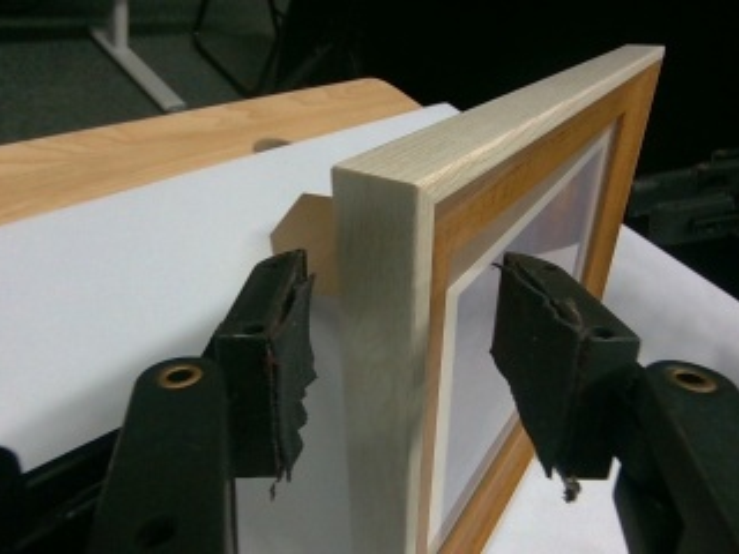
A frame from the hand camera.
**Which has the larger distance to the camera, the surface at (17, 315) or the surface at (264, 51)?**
surface at (264, 51)

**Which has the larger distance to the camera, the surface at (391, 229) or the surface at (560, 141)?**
surface at (560, 141)

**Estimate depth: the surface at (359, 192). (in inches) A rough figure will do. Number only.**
3

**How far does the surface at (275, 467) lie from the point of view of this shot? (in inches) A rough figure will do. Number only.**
3

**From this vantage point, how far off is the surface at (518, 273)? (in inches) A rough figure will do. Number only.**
4

